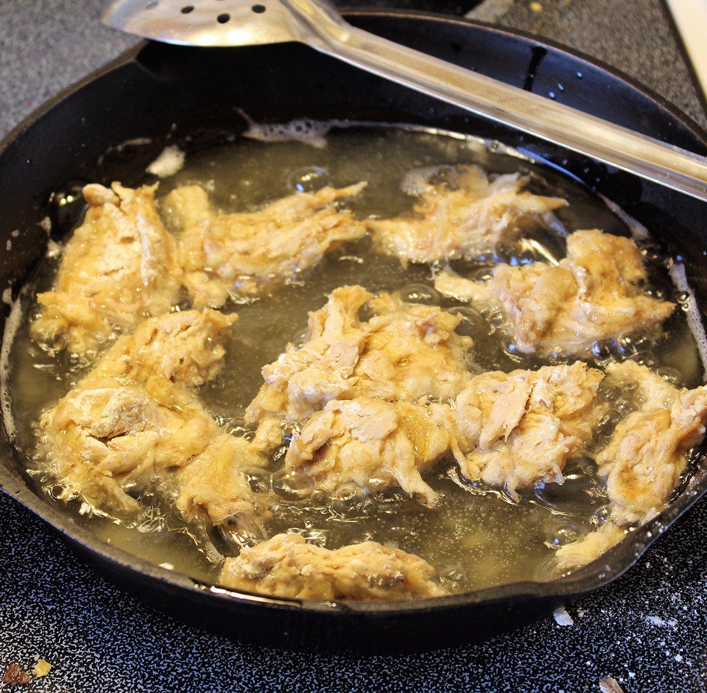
A ruler laid along the floured meat at pixel (570, 295) would read about 0.085 metres.
The distance between the lens and the floured meat at pixel (570, 295) is 0.433 metres.
